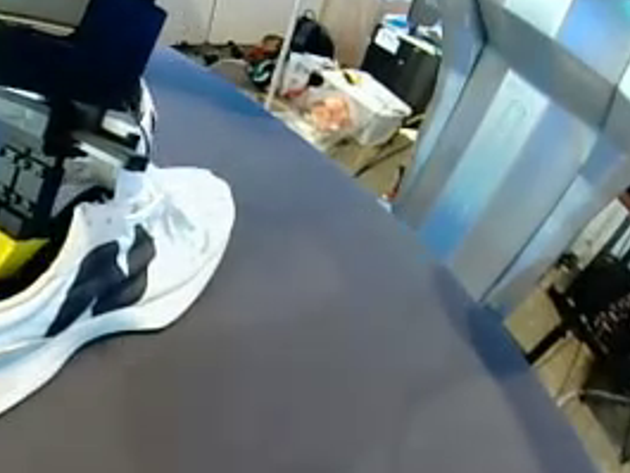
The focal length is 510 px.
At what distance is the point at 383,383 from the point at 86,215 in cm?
26.4

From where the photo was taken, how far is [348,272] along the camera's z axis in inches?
19.04

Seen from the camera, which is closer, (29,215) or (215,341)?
(29,215)

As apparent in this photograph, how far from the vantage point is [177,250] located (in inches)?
13.53

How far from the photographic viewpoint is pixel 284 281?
0.44m

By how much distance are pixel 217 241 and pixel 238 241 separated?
0.242ft

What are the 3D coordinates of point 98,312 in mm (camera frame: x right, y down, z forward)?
(-136, 46, 293)

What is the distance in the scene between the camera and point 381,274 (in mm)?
503

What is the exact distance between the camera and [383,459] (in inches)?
13.54

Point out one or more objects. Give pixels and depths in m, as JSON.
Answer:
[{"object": "shoe", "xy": [93, 286], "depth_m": 0.277}]

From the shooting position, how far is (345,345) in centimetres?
41.1

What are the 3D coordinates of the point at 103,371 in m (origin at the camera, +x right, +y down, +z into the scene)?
(-0.140, 0.089, 0.304)

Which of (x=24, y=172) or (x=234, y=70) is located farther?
(x=234, y=70)

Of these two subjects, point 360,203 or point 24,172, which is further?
point 360,203

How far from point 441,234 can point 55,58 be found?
0.77m

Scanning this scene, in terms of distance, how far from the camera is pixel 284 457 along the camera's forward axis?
1.021ft

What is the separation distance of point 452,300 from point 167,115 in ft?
1.27

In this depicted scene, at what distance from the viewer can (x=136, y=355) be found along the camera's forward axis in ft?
1.06
